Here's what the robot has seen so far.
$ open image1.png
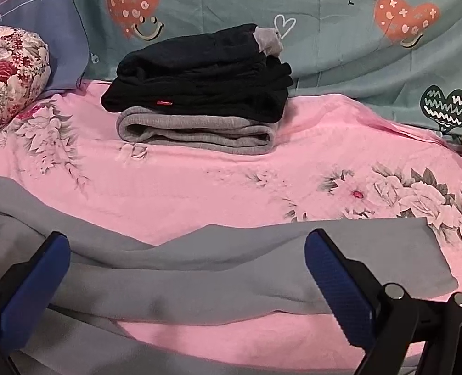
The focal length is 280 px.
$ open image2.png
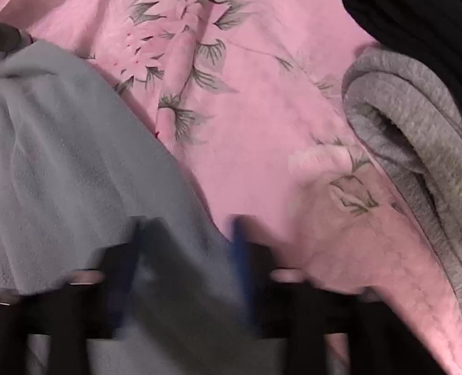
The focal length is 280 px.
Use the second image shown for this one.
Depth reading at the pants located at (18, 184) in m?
0.128
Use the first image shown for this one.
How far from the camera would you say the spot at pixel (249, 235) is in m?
0.285
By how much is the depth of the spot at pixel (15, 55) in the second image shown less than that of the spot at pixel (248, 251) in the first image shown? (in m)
0.121
